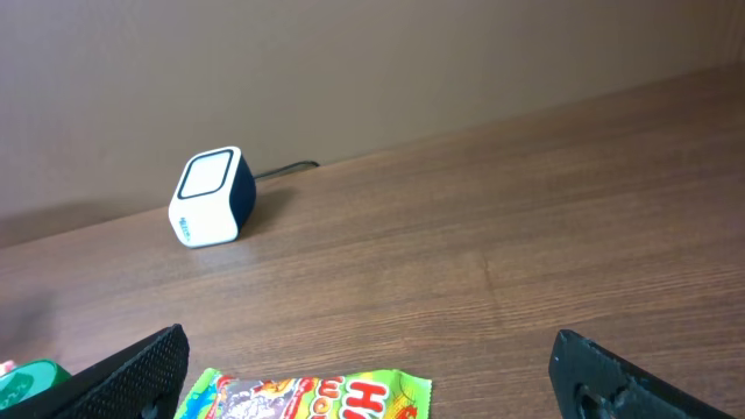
**Question:** Given the gripper's current pointing direction, how far ahead of the fingertips is the green snack bag near (381, 395), in meters? Number only.
**Answer:** 0.09

**Question:** Given the gripper's current pointing direction, how far ahead of the fingertips is the green-lidded jar, in meters? Number only.
**Answer:** 0.10

**Question:** How far left or right should I steer the arm to line up with the green-lidded jar, in meters?
**Answer:** left 0.21

**Question:** Which way and how far, horizontally and vertically, to line the fingers up with the green snack bag near (381, 395), in meters?
**Answer:** right 0.01, down 0.13

**Question:** Give the up/down error between the gripper's forward axis and the green-lidded jar, measured in the wrist camera view. Answer in meters.
**Answer:** down 0.13

